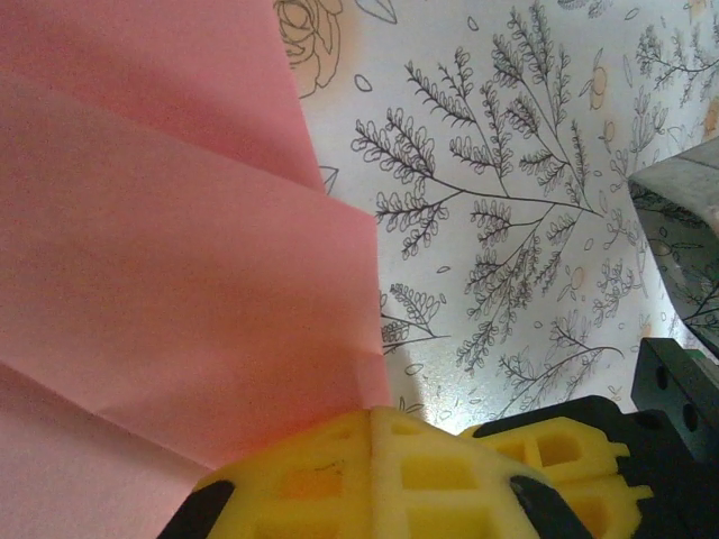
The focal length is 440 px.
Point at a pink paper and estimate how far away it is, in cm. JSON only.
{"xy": [188, 292], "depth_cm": 7.2}
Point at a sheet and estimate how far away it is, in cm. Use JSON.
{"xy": [490, 126], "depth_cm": 11.7}
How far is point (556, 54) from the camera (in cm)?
12.9
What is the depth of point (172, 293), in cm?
7.0
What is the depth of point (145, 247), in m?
0.07
